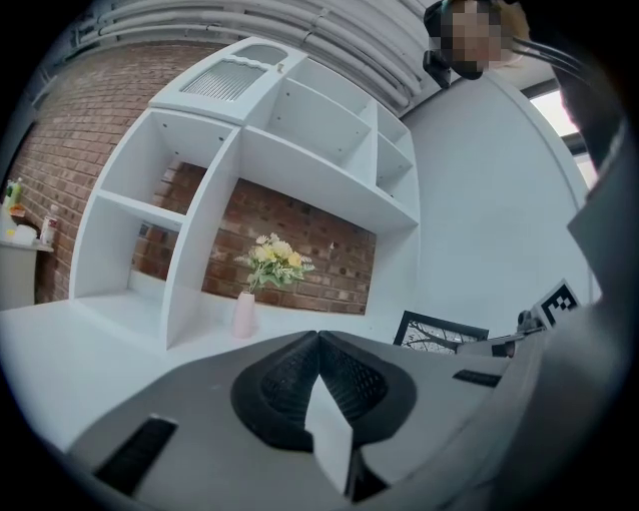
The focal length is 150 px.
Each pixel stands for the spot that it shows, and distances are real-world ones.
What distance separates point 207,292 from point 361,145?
0.822m

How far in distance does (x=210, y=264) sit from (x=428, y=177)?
1.330m

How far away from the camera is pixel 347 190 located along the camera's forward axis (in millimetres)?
457

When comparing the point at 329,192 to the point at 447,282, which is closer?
the point at 329,192

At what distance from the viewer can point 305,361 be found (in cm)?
8.6

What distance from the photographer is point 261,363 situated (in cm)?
6.0

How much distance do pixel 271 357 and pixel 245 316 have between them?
354 mm

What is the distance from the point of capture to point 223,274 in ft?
1.631

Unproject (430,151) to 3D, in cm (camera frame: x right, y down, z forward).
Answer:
(82.4, -76.8, 83.6)

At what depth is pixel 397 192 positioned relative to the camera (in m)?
0.664

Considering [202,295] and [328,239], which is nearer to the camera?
[202,295]

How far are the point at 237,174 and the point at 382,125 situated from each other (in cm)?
81.7

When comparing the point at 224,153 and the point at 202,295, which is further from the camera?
the point at 202,295

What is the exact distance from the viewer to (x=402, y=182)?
0.646 meters

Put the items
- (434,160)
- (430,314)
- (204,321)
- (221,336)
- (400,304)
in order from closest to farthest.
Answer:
(221,336) < (204,321) < (400,304) < (430,314) < (434,160)

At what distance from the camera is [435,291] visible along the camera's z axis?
0.685 meters

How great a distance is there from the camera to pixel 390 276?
62.0cm

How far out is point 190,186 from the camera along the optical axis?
17.39 inches

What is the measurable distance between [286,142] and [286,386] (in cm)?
43.0

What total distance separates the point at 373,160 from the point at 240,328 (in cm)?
65.6

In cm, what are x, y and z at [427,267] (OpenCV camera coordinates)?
(61.7, 6.8, 75.8)

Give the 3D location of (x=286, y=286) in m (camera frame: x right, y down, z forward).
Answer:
(-0.134, 0.126, 0.607)

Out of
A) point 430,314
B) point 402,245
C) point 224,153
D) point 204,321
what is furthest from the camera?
point 430,314
